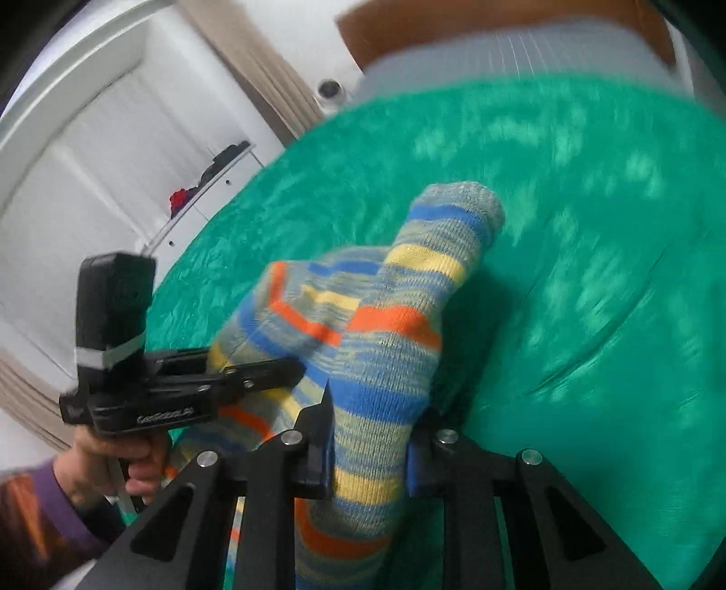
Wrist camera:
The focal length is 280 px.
[request] What's the distance to the spot at (x=291, y=112) from the camera position?
[reply] Judging by eye, the spot at (x=291, y=112) is 166.2 cm from the camera.
[request] Does the spot at (x=350, y=234) lie beyond 60 cm of the camera? Yes or no?
[reply] No
[request] what's the gap in depth from the spot at (x=552, y=122) to the spot at (x=496, y=87)
[reply] The additional distance from the camera to the spot at (x=496, y=87), beyond the spot at (x=552, y=122), is 15.9 cm.
[request] how far away is the spot at (x=336, y=184) from the camera in this shot
[reply] The spot at (x=336, y=184) is at a depth of 36.7 cm.
[request] quick check: the spot at (x=223, y=267) or the spot at (x=590, y=362) closer to cam?
[reply] Comparing the spot at (x=223, y=267) and the spot at (x=590, y=362), the smaller distance from the camera belongs to the spot at (x=590, y=362).
[request] Length of the straight line joining the spot at (x=590, y=362) and the spot at (x=350, y=234)?
[reply] Measured in 3D, the distance from the spot at (x=590, y=362) to the spot at (x=350, y=234) is 22.7 cm.
[request] Distance between the spot at (x=552, y=122) and the spot at (x=223, y=267) please
[reply] The straight-line distance between the spot at (x=552, y=122) and the spot at (x=223, y=267) is 51.3 cm.
[request] Work out how far the spot at (x=496, y=87) is from the spot at (x=336, y=184).
[reply] In the real scene, the spot at (x=496, y=87) and the spot at (x=336, y=184) are separated by 41.3 cm, point to point.
